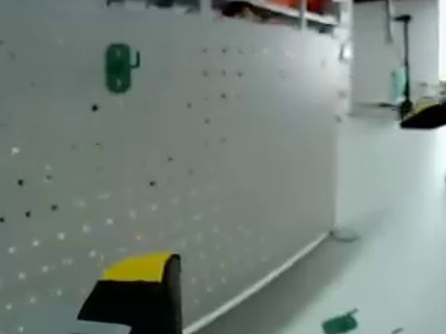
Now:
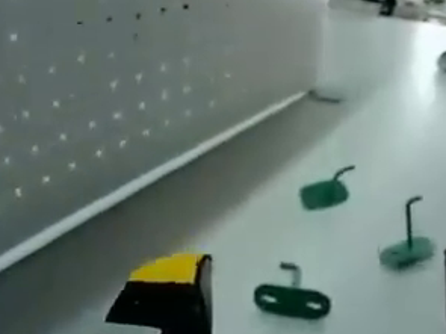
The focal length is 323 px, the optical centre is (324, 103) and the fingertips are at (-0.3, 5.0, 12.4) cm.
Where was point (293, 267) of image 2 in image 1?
out of view
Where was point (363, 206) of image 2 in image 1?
[369, 331]
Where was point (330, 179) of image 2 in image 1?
[344, 314]
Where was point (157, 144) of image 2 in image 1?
[197, 302]
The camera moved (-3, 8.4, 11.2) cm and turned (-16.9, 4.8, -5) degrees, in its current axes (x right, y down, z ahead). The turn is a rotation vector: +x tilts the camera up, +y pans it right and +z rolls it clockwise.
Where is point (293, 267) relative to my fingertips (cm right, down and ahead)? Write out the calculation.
Match in image 1: out of view, so can't triangulate
Depth by eye ≈ 19.8 cm
Right of the camera ≈ -2.1 cm
Down from the camera ≈ 11.1 cm
Offset = (right, down, depth) - fingertips = (-2.1, 11.1, 19.8) - (-0.3, 5.0, 12.4) = (-1.8, 6.1, 7.4) cm
Between the fingers? no
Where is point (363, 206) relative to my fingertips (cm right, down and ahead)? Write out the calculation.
Match in image 1: (369, 331)
Lens distortion: too large to triangulate
Depth by eye ≈ 27.1 cm
Right of the camera ≈ 3.5 cm
Down from the camera ≈ 9.0 cm
Offset = (right, down, depth) - fingertips = (3.5, 9.0, 27.1) - (-0.3, 5.0, 12.4) = (3.8, 4.0, 14.7) cm
Between the fingers? no
